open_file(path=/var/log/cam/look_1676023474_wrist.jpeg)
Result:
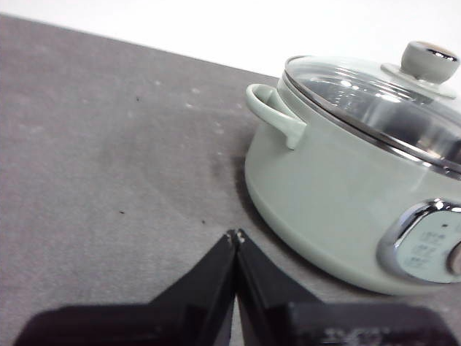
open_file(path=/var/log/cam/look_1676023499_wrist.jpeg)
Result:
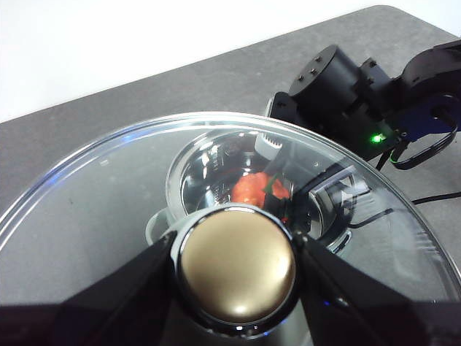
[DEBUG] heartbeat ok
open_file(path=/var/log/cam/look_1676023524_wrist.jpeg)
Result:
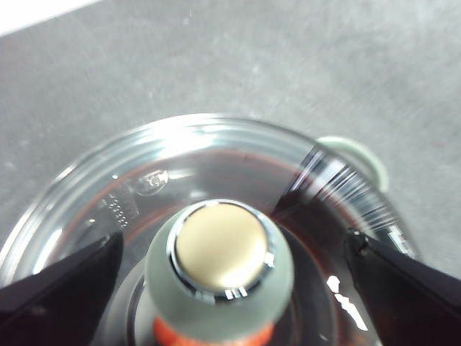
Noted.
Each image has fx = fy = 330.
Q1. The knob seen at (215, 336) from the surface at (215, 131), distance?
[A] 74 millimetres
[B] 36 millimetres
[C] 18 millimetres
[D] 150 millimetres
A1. D

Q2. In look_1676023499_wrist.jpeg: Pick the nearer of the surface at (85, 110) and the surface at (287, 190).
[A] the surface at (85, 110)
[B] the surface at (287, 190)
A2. B

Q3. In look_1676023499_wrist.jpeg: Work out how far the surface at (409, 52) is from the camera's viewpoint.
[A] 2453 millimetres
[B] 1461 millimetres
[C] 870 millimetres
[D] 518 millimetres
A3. C

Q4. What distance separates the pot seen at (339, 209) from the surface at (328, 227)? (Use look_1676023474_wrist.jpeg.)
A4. 19 millimetres

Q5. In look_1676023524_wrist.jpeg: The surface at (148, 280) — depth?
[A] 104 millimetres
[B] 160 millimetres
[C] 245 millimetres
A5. B

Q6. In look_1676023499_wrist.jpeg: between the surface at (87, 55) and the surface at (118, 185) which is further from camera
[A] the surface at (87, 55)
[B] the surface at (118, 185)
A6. A

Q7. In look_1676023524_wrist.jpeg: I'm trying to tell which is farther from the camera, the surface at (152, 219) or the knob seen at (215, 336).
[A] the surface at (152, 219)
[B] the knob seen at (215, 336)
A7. A

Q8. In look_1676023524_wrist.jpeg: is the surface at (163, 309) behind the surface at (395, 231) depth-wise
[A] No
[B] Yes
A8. A

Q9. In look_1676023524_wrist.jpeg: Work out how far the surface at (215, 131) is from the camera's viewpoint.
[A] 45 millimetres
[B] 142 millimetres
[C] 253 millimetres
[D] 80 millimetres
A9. C

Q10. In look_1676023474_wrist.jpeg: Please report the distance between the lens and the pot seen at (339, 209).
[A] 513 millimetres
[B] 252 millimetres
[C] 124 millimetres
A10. B

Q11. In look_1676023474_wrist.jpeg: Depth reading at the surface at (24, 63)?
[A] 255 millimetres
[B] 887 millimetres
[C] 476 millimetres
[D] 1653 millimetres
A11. C

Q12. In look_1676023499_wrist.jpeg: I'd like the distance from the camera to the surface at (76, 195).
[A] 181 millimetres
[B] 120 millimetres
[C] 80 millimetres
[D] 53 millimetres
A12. A

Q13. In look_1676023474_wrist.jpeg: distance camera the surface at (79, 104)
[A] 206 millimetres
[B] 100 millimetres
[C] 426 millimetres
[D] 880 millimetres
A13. C

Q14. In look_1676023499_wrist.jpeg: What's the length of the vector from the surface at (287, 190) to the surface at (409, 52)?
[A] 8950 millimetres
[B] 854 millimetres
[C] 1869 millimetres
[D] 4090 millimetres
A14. B

